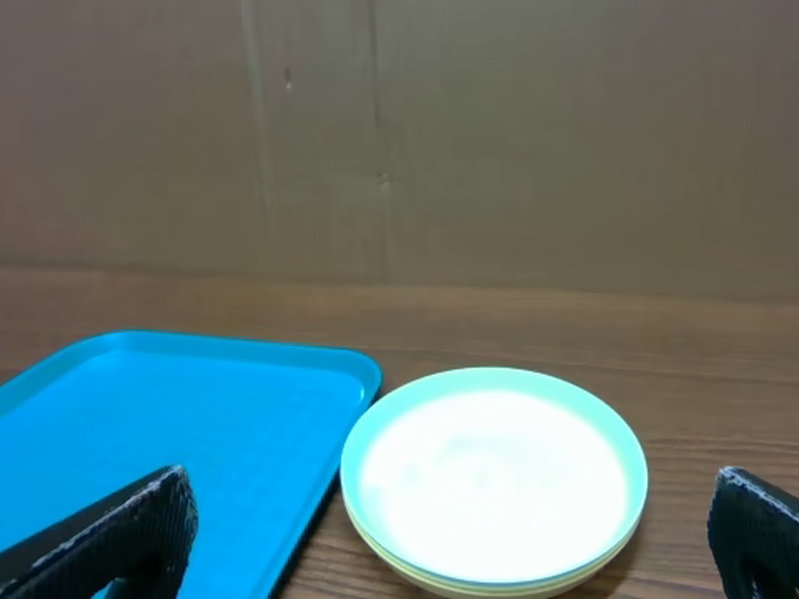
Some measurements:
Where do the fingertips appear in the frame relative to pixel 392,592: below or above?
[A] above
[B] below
A
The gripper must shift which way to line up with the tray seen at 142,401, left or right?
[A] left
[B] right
A
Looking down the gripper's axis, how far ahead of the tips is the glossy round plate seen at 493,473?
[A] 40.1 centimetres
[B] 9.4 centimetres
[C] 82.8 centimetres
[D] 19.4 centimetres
D
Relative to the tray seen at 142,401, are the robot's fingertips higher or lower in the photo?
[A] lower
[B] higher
A
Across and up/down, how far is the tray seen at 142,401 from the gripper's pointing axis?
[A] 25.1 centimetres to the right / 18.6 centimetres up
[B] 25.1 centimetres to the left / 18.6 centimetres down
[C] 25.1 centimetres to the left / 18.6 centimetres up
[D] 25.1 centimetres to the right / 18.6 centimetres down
B
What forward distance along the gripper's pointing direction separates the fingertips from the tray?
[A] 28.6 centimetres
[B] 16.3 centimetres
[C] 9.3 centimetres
A
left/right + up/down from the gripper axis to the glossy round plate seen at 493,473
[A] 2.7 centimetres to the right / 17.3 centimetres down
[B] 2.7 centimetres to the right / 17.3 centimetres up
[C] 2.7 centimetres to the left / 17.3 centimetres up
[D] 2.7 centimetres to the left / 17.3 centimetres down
A
